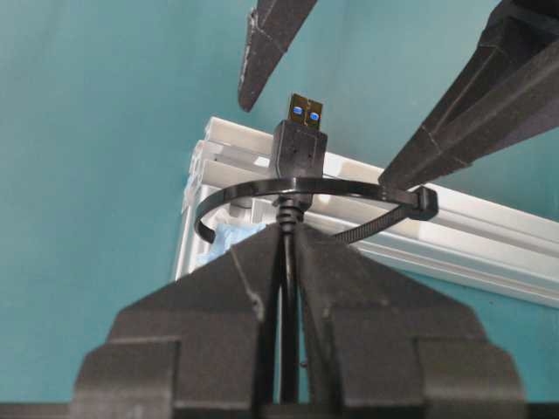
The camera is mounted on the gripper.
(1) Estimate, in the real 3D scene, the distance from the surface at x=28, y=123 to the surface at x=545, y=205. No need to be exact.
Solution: 9 in
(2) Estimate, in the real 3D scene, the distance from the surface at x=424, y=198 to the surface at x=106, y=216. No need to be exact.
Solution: 4 in
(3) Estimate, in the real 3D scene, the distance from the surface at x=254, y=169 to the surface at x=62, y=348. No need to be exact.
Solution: 3 in
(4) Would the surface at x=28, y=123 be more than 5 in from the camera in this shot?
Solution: Yep
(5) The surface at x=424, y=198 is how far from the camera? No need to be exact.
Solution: 6 in
